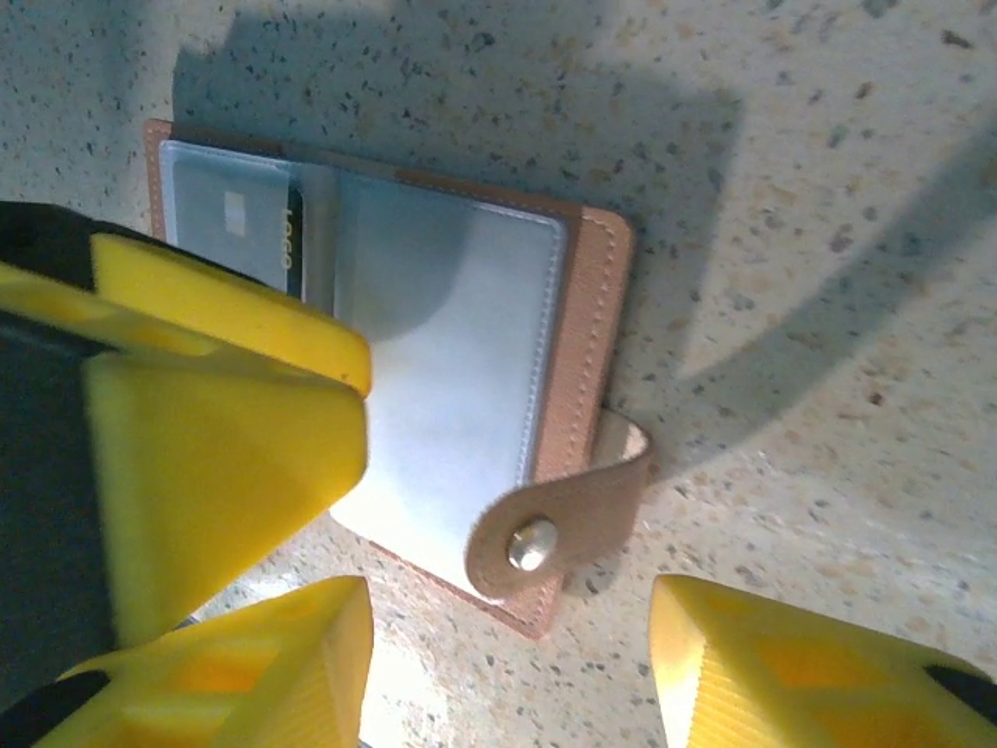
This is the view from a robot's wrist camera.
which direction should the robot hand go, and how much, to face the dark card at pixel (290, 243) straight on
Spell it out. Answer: Five centimetres left, four centimetres up
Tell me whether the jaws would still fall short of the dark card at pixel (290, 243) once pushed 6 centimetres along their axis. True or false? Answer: True
